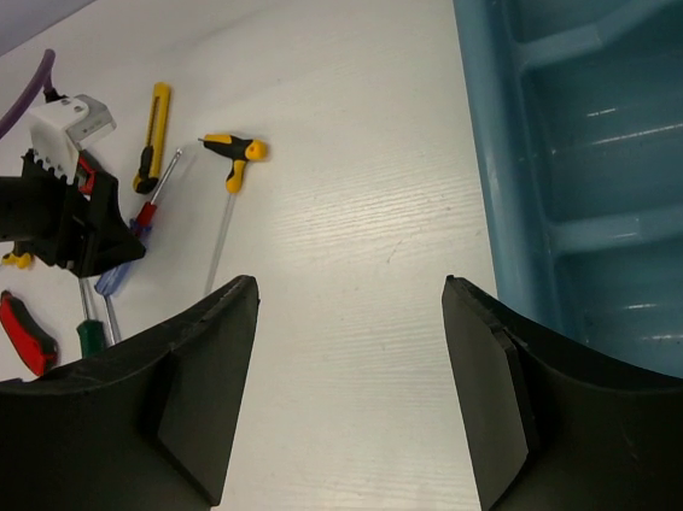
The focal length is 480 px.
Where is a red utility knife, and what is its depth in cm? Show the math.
Position in the image: (34, 345)
Endpoints: (12, 342), (35, 323)
Size in pixels = √((35 - 12)² + (342 - 323)²) = 30 px
True size ≈ 3.4 cm
Distance = focal length × true size / size in pixels = 480 × 3.4 / 30 = 54.4 cm
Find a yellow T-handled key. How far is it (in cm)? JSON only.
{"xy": [240, 150], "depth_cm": 45.7}
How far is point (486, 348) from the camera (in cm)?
10.0
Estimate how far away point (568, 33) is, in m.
0.292
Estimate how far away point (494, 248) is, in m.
0.260
